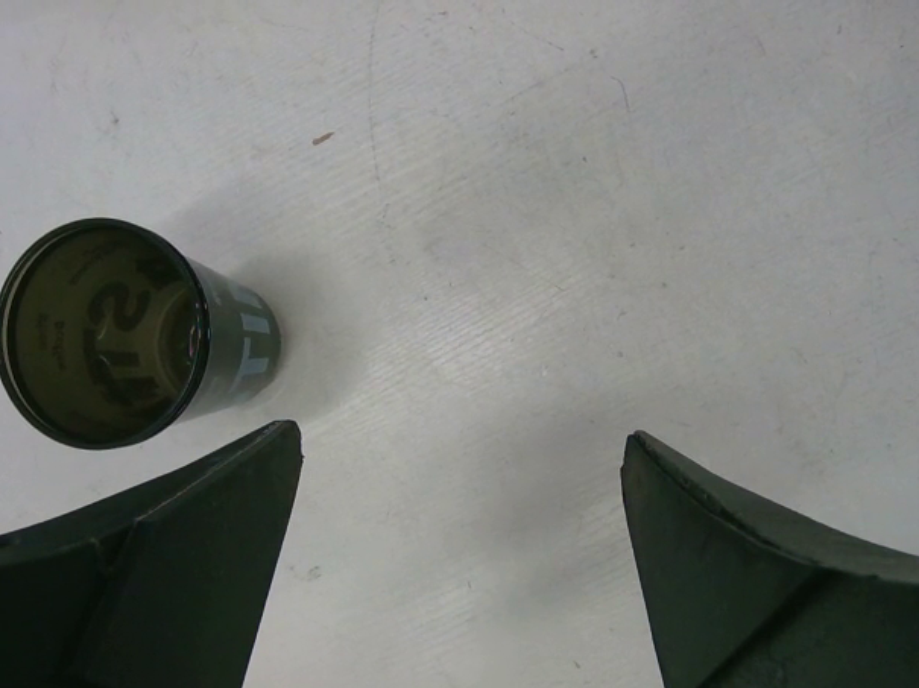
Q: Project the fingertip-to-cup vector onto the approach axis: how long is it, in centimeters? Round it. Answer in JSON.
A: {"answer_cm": 11}
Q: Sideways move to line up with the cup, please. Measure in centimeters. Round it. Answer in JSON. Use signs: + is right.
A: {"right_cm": -17}
